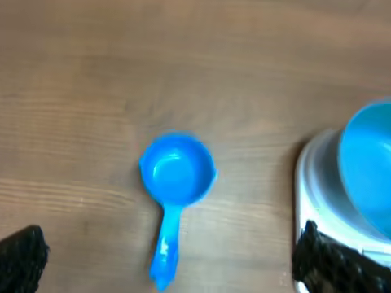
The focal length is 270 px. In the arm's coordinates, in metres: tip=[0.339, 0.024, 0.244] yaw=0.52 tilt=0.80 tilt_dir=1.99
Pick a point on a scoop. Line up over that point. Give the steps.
Scoop: pixel (177, 176)
Where the gripper would land: (153, 239)
Error right in the image: about 0.028 m
Error up in the image: about 0.082 m
Image right, in the arm's axes = (cos(yaw), sin(yaw)) = (cos(0.52), sin(0.52)) = (0.868, 0.497)
Image up, in the arm's axes = (-sin(yaw), cos(yaw)) = (-0.497, 0.868)
Move = error right * image right + error up * image up = 0.028 * (0.868, 0.497) + 0.082 * (-0.497, 0.868) = (-0.016, 0.085) m
Target = tip + move = (0.339, 0.024) + (-0.016, 0.085) = (0.323, 0.109) m
Distance to move = sqrt((-0.016)^2 + 0.085^2) = 0.086 m
Lined up to begin with (within 0.02 m)? 0.086 >= 0.02, so no
